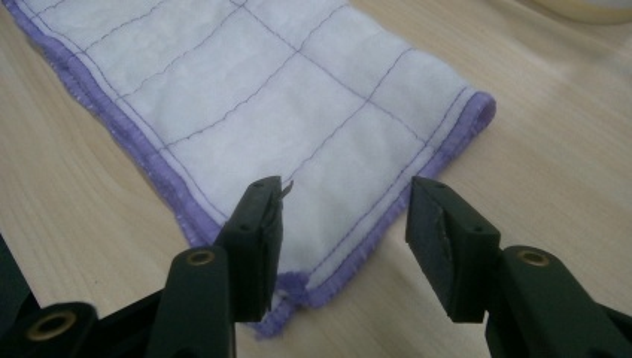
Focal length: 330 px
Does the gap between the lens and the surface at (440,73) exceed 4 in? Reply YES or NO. YES
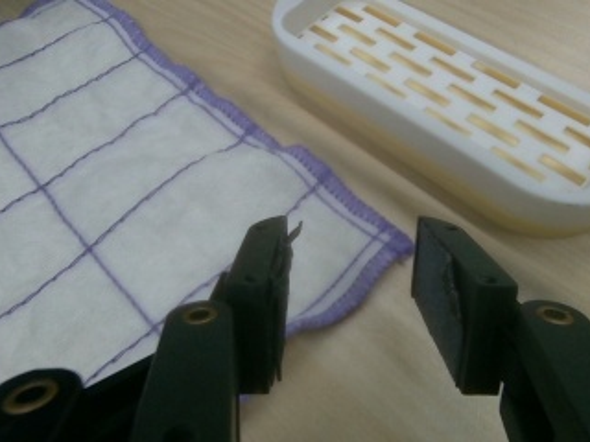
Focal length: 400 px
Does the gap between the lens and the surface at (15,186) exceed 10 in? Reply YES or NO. NO
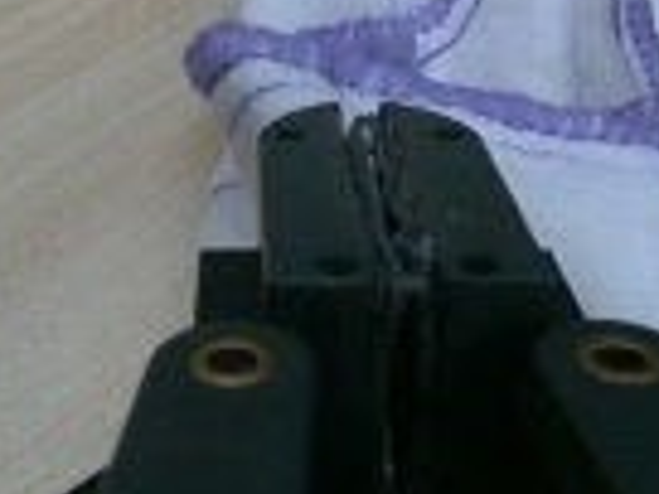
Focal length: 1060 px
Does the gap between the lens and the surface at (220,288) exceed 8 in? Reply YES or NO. NO
